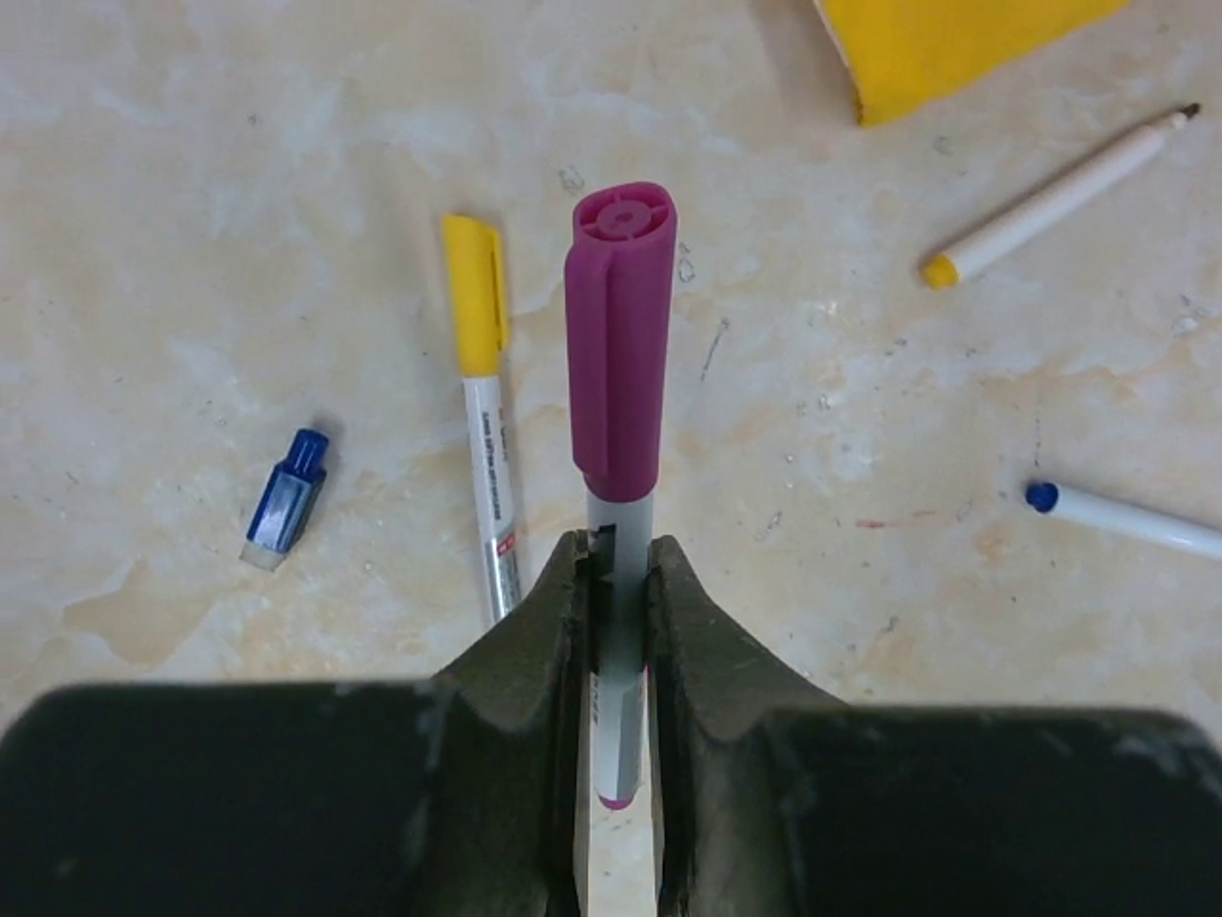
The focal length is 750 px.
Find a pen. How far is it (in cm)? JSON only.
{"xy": [625, 228], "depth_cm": 8.2}
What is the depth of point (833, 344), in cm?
21.6
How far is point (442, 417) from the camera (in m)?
0.212
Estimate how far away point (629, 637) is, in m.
0.126
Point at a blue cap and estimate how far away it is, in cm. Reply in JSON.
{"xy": [1041, 491], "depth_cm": 22.6}
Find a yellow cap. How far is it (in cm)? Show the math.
Position in the image: (472, 243)
Edge pixels: (469, 218), (488, 375)
Span in the image = √((488 − 469)² + (375 − 218)²) = 158 px
Real span ≈ 4.1 cm
Depth = focal length × real span ÷ span in the image = 750 × 4.1 ÷ 158 = 19.5 cm
